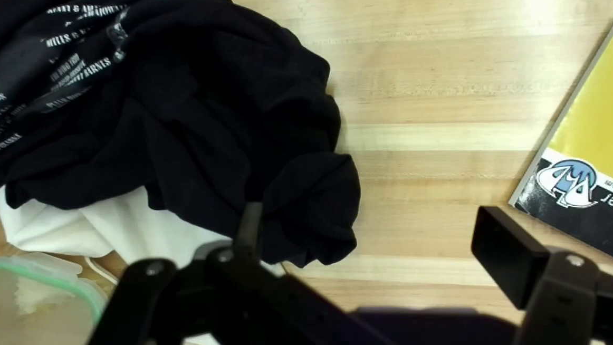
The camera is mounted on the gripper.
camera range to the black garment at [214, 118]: 11.2 inches
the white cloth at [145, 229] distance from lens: 15.4 inches
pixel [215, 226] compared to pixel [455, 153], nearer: Pixel [215, 226]
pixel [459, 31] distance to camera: 14.5 inches
